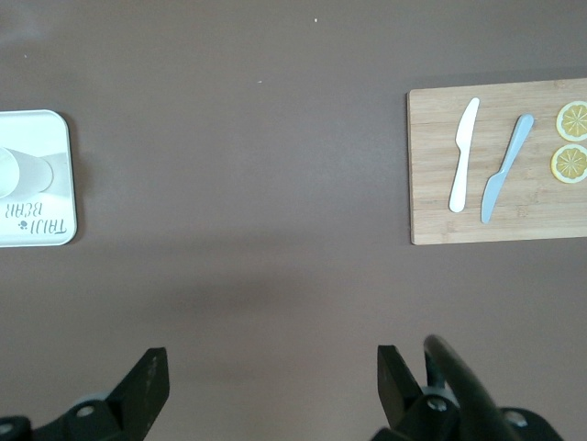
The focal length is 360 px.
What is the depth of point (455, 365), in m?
0.104
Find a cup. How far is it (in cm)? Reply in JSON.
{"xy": [25, 174], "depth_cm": 51.7}
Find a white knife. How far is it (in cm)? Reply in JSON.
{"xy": [468, 119], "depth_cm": 53.3}
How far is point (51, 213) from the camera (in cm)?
58.5
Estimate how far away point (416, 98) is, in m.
0.536
